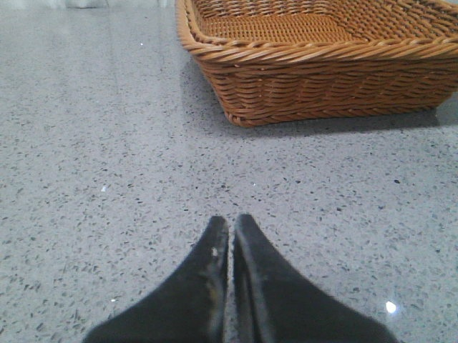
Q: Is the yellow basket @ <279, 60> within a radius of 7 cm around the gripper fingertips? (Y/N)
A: N
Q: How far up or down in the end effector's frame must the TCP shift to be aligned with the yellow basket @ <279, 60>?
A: up 5.3 cm
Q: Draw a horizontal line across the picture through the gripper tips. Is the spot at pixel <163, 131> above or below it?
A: above
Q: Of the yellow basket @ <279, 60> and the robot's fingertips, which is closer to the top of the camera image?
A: the yellow basket @ <279, 60>
